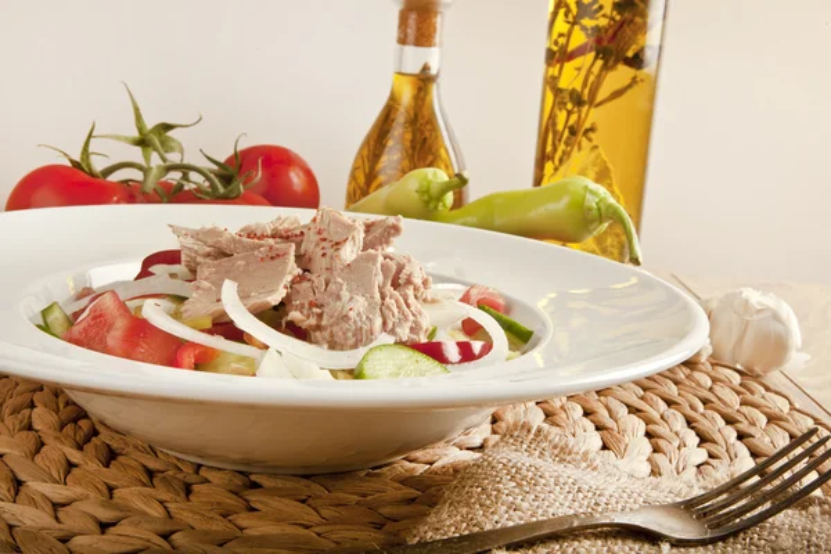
Query: Quick one: depth of the tomato slice @ (122, 333)? Roughly is fine.
Result: 0.49 m
Query: Looking at this picture, how long is the cucumber slice @ (396, 363)? Roughly is fine.
Result: 0.03 m
Query: camera to the sliced white onion @ (291, 341) distance pls
Roughly is fine.
Result: 0.51 m
Query: What's farther from the viewpoint: the cucumber slice @ (396, 363) or the green pepper @ (549, 212)?
Result: The green pepper
